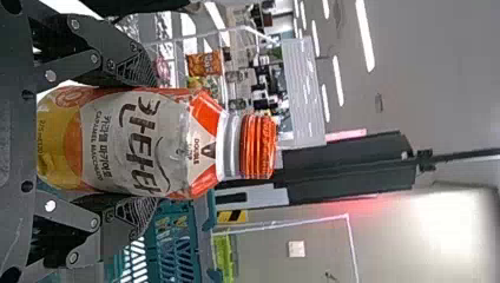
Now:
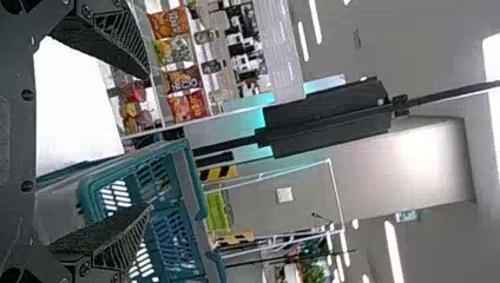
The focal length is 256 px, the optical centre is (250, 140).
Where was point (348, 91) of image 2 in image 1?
[371, 141]
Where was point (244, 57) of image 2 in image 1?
[267, 112]
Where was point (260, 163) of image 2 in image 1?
[273, 211]
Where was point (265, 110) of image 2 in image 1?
[284, 152]
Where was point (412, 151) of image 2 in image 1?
[439, 217]
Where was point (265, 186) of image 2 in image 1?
[276, 237]
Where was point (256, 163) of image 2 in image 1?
[269, 210]
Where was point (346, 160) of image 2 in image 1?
[365, 219]
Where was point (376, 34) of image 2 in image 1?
[399, 99]
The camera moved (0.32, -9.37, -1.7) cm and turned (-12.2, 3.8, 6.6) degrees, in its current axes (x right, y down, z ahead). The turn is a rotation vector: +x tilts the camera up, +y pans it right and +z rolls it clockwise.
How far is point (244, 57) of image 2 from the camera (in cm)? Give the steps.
Same point in image 1: (267, 112)
Lens distortion: small
With the camera's turn undone = (267, 112) rotated by (12.2, -3.8, -6.6) degrees = (244, 54)
Parallax in y = 54 - 57 = -3 px, too small to triangulate
Estimated depth ≈ 811.0 cm
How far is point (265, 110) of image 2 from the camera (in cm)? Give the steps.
Same point in image 1: (284, 152)
Lens distortion: small
With the camera's turn undone = (284, 152) rotated by (12.2, -3.8, -6.6) degrees = (265, 94)
Parallax in y = 94 - 110 = -16 px
Pixels from centre = 94 - 140 = -46 px
Depth = (focal length · move down - pixels from centre · move ahead) / parallax = (256 · (-9.37) - (-46) · (-1.7)) / (-16) = (-2398.72 - 78.2) / (-16) = -2476.92 / (-16) = 154.8 cm
